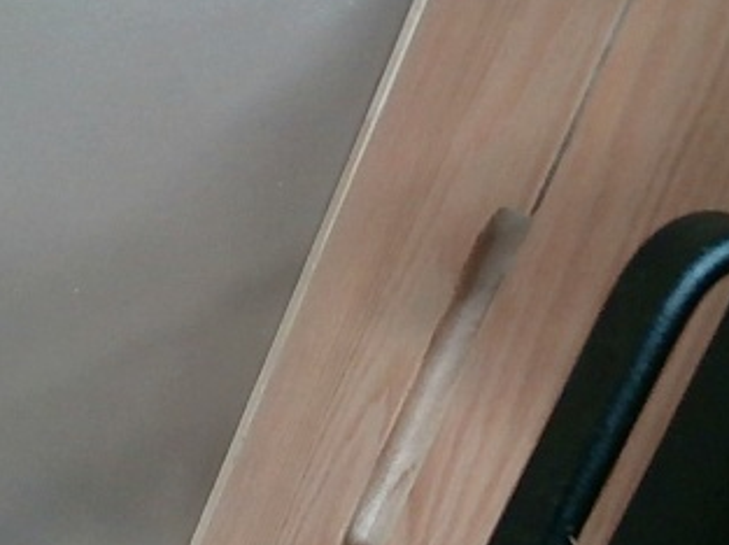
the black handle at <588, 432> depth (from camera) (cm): 14
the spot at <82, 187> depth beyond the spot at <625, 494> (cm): 17
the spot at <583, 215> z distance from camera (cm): 21
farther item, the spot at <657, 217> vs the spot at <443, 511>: spot at <443, 511>
